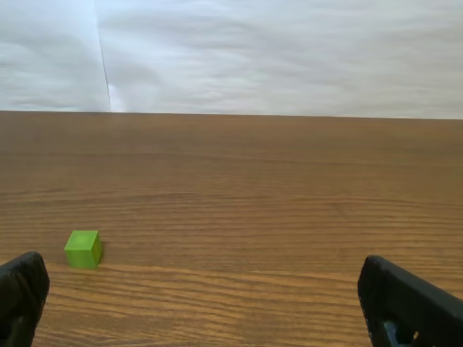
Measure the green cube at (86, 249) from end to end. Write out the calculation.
True span ≈ 3.5 cm
Endpoints: (64, 249), (101, 249)
Span in pixels = 101 - 64 = 37 px
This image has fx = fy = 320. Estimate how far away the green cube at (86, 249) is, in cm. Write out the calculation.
Distance = focal length * true span / span in pixels = 320 * 3.5 / 37 = 30.3 cm
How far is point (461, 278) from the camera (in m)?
0.30
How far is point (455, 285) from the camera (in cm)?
29.5
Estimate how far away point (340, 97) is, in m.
0.60
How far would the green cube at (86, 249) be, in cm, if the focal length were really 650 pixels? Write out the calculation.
Distance = focal length * true span / span in pixels = 650 * 3.5 / 37 = 61.5 cm
